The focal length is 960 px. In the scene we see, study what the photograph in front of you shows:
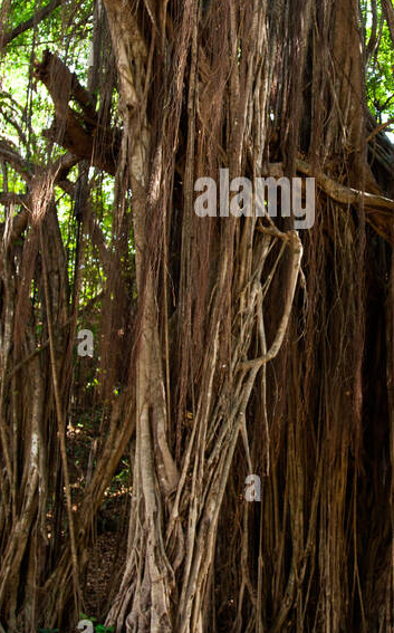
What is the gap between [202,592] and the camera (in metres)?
3.24

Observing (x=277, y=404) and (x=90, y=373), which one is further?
(x=90, y=373)

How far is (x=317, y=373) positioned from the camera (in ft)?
14.0

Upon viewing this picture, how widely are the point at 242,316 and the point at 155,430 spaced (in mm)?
484

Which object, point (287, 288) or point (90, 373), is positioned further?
point (90, 373)

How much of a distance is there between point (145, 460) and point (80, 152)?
1486 millimetres

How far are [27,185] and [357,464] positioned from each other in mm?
1963

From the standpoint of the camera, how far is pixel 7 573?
4166 mm

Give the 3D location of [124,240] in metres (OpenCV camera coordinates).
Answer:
(-0.27, -0.29, 3.60)

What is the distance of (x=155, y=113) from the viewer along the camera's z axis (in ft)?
11.4

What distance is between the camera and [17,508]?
4225 millimetres

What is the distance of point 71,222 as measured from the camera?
452 centimetres

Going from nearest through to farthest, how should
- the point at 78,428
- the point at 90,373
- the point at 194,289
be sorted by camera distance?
the point at 194,289, the point at 90,373, the point at 78,428

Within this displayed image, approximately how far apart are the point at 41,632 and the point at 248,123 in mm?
2334

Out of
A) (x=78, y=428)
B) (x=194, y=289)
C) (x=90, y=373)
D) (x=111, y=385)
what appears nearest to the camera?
(x=194, y=289)

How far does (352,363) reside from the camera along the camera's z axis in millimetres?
4135

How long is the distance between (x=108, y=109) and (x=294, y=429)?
5.09ft

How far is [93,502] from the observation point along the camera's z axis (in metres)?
4.19

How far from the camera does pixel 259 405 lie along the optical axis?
4132 mm

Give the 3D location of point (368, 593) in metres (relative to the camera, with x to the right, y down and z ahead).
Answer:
(0.78, 1.24, 4.37)

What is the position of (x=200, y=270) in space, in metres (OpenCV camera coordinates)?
(0.01, -0.15, 3.19)

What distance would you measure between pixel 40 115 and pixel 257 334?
260 cm

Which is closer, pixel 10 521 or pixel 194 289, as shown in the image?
pixel 194 289
